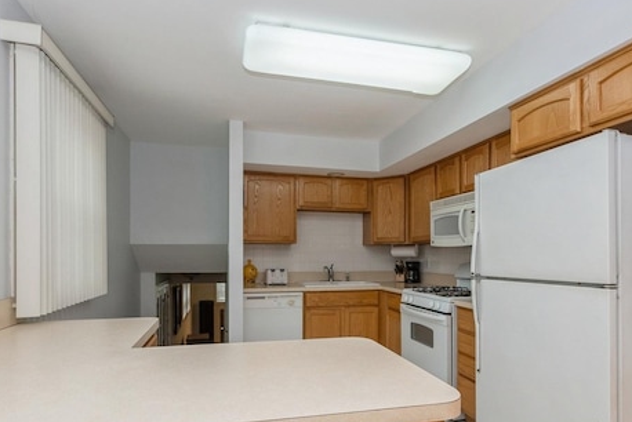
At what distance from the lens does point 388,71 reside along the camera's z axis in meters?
2.32

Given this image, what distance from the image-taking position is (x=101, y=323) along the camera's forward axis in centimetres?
186

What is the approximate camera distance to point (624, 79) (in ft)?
5.86

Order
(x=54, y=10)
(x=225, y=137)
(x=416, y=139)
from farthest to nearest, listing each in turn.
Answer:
(x=225, y=137), (x=416, y=139), (x=54, y=10)

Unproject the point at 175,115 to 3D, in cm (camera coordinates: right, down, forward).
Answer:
(-116, -78, 352)

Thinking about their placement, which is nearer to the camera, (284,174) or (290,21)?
(290,21)

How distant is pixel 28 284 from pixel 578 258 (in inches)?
92.0

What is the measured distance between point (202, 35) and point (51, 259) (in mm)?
1364

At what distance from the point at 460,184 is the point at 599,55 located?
1.65m

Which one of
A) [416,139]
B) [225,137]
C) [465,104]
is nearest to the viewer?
[465,104]

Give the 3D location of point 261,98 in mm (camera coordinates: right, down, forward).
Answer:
(-399, -809, 3112)

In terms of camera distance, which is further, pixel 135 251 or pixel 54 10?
pixel 135 251

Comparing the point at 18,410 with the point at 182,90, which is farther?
the point at 182,90

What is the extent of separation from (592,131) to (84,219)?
9.14 feet

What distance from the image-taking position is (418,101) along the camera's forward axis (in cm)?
317

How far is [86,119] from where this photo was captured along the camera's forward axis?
267cm

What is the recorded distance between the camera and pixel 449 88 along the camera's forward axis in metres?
2.97

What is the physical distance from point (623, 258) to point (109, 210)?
3.49 meters

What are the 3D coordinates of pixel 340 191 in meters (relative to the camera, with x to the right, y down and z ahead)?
(0.26, -0.20, 4.49)

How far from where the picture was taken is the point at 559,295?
1.73m

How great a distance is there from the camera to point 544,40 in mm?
2149

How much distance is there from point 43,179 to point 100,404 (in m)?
1.47

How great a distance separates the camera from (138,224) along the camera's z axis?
438 centimetres
